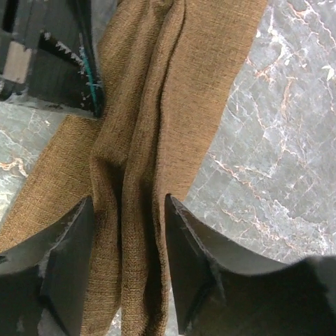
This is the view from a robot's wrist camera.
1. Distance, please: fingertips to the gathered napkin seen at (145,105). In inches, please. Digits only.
2.2
